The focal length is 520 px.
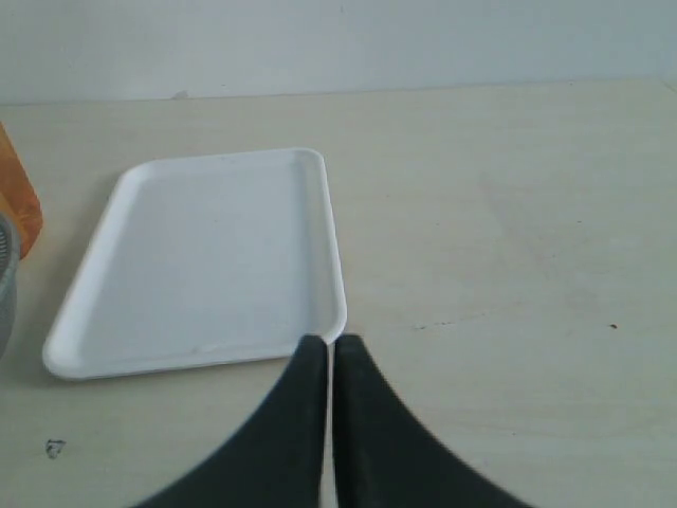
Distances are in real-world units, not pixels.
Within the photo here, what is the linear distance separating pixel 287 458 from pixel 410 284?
0.311 meters

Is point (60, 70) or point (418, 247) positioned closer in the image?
point (418, 247)

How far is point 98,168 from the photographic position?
1.763ft

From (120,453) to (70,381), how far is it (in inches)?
2.69

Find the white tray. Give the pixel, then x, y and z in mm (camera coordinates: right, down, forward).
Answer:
[202,266], at (-104, 26, 403)

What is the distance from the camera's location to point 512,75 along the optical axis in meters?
0.636

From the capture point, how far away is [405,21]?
59.5cm

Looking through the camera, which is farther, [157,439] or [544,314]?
[544,314]

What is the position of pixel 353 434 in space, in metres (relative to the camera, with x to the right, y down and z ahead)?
(0.003, 0.030, 0.078)

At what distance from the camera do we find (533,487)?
25.7cm

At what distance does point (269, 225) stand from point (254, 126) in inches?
7.75

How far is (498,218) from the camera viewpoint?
0.430m

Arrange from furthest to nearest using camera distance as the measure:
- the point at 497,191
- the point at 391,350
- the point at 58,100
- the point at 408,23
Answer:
the point at 58,100, the point at 408,23, the point at 497,191, the point at 391,350

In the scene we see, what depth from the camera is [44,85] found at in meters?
0.658

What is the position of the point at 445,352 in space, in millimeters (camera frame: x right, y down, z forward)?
(68, 75, 325)

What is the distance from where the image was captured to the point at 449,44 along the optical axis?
0.613 meters

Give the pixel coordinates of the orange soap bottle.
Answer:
(19,202)

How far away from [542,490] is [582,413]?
5.3 centimetres

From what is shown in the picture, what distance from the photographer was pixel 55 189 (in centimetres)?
50.8
